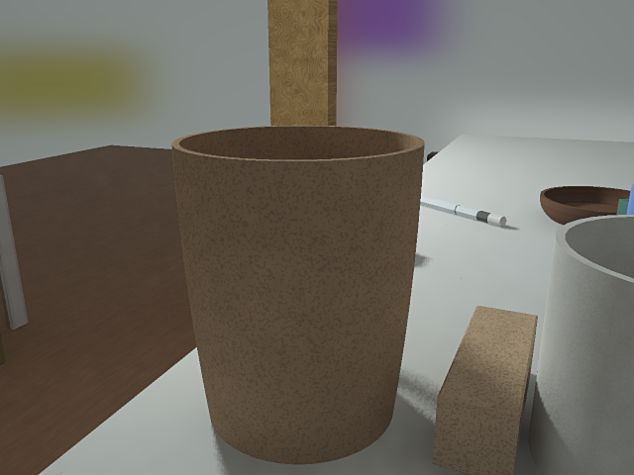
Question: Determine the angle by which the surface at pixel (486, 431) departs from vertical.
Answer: ~0°

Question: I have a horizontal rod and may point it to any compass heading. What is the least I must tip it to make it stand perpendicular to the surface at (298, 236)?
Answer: ~2°

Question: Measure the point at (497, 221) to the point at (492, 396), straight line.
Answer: ~30.5 centimeters

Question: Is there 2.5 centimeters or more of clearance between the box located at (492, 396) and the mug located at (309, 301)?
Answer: no

